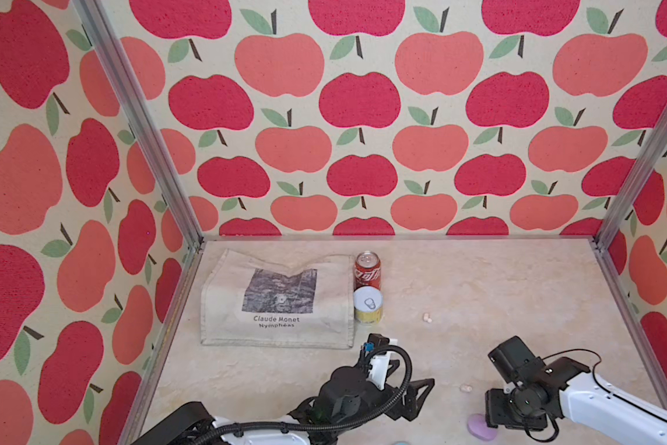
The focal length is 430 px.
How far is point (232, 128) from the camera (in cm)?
103.3
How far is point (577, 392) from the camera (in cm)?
57.9
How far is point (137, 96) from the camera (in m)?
0.950
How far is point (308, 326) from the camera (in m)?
1.001
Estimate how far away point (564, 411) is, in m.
0.605
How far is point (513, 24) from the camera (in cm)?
86.7
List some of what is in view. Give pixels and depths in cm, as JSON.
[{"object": "yellow tin can", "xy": [367, 301], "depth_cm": 102.4}, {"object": "red cola can", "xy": [368, 264], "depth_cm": 104.3}]
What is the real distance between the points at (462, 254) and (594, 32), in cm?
58.7
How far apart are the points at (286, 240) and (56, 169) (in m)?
0.594
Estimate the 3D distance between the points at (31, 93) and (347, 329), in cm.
72.0
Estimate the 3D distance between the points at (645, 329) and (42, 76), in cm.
137.9
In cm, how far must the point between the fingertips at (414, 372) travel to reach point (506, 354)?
19.3
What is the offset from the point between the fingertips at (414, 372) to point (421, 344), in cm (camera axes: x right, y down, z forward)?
3.3, -2.6, 19.3
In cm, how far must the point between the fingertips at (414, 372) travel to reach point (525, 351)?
22.0
